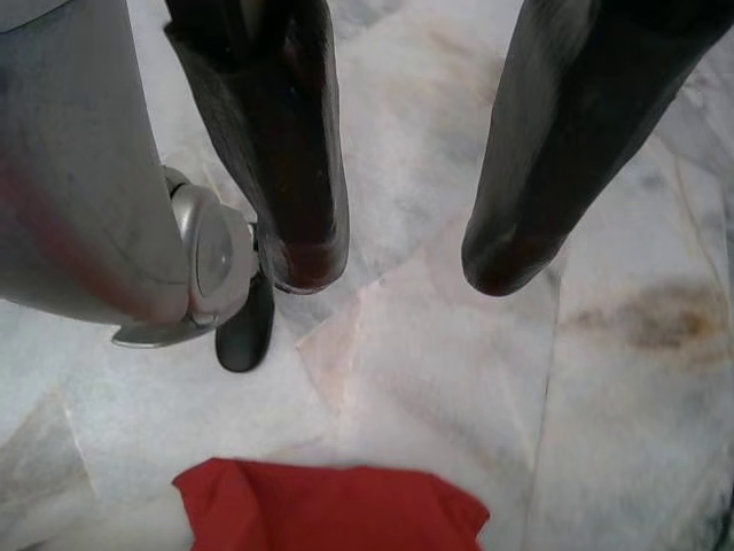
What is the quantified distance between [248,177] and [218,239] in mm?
246

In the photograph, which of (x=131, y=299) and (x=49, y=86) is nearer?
(x=49, y=86)

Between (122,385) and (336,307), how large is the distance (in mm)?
287

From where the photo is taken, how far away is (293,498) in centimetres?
49.7

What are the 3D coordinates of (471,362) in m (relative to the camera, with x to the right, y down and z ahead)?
(0.137, 0.109, 0.604)

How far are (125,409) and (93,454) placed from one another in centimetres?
6.4

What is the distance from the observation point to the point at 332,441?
0.573 metres

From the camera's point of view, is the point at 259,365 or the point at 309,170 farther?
the point at 259,365

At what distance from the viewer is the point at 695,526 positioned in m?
0.585

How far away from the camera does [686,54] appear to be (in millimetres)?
52

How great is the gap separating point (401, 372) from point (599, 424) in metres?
0.277

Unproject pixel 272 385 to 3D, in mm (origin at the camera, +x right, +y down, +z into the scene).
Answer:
(-124, 133, 578)

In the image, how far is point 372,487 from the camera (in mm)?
529

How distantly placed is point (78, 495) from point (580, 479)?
634 mm

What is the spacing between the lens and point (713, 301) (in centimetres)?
64.6

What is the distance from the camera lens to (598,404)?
609 mm

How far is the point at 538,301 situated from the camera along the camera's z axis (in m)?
0.626

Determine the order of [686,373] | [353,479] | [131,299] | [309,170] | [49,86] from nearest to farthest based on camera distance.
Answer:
1. [309,170]
2. [49,86]
3. [131,299]
4. [353,479]
5. [686,373]

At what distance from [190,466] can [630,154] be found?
23.96 inches

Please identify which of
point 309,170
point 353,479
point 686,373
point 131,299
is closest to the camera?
point 309,170

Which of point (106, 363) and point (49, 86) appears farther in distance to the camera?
point (106, 363)

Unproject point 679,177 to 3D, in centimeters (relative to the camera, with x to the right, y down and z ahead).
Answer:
(47.1, -15.8, 67.7)

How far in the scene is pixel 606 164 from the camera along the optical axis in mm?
60
